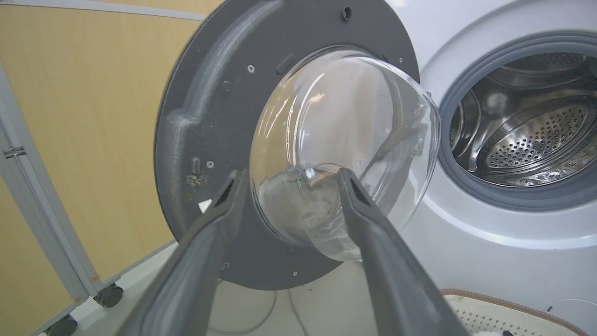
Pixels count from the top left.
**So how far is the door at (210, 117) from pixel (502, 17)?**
51.9 cm.

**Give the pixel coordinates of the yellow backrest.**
Not in the image.

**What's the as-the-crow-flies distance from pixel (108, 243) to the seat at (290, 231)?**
Seat not visible.

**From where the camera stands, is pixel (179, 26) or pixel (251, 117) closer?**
Pixel (251, 117).

